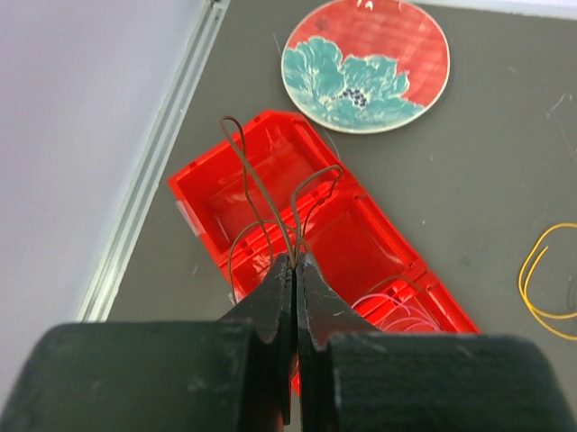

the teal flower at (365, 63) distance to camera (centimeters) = 48.1
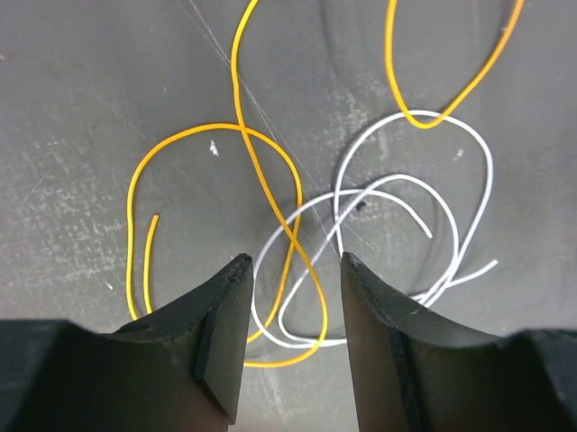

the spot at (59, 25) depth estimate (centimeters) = 12.1
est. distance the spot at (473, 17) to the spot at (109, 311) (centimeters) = 20.7
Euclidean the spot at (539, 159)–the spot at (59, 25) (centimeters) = 21.5
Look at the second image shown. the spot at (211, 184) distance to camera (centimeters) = 15.1
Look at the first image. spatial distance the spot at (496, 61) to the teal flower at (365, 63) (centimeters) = 17.5
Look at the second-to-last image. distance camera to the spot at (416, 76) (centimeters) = 45.8
